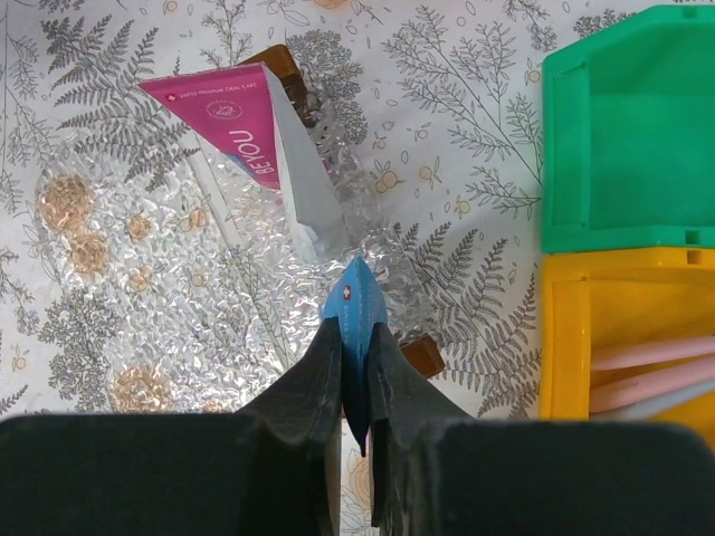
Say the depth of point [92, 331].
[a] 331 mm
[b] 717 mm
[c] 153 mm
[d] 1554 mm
a

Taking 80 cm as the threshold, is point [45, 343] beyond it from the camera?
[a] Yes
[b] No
b

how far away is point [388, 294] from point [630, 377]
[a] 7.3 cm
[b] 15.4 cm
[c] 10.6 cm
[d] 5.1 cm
b

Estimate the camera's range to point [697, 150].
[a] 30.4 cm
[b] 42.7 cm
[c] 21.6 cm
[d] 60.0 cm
a

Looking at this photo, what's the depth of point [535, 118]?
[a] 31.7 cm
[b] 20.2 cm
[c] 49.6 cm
a

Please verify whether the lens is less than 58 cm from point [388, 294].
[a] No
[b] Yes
b

